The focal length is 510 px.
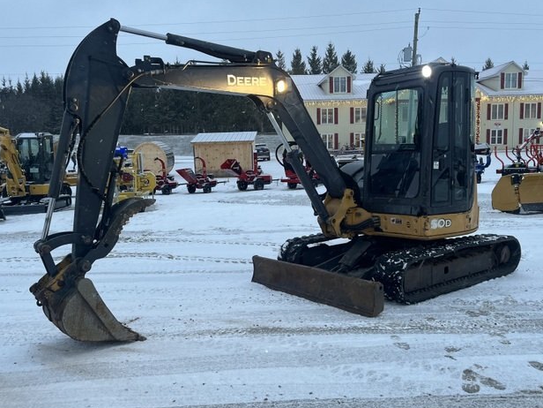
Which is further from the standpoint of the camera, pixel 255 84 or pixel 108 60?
pixel 255 84

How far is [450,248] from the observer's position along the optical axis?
5976mm

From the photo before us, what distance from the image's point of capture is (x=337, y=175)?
20.9 feet

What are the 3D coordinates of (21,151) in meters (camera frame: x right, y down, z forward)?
(-9.06, -1.90, 18.31)

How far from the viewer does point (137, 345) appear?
182 inches

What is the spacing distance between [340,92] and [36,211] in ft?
103

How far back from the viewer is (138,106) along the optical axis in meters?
62.4

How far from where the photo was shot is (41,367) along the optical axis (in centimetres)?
423

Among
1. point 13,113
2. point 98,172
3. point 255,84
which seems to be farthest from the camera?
point 13,113

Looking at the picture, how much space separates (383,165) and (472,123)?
47.7 inches

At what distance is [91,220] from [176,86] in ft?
4.91

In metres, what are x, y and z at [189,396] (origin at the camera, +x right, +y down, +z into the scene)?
(-0.60, 1.43, 3.70)

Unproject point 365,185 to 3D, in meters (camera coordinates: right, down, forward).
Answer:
(1.19, -0.24, 6.43)

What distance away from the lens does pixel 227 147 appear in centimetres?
3072

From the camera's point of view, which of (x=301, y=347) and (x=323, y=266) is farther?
(x=323, y=266)

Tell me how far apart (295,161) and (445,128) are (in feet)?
5.88

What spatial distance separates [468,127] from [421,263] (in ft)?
5.84

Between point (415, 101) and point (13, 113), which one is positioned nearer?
point (415, 101)

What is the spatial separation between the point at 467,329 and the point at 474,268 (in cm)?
185

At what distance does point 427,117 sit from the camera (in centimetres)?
581

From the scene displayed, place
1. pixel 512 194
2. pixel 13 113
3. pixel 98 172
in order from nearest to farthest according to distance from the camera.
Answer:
pixel 98 172 → pixel 512 194 → pixel 13 113

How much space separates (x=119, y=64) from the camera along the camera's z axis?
4.54m

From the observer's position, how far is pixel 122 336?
4.64 m
